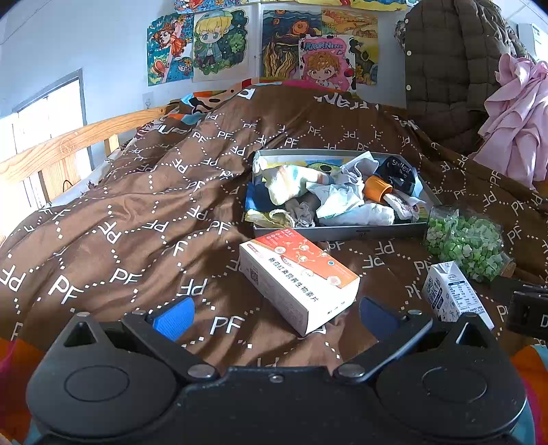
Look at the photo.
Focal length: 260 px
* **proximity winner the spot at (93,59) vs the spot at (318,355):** spot at (318,355)
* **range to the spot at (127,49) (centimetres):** 89.4
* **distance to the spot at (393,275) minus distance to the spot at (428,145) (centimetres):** -26.7
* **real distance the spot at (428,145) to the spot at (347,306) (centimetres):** 55.7
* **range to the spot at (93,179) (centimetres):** 47.8
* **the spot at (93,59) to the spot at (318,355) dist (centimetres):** 169.2
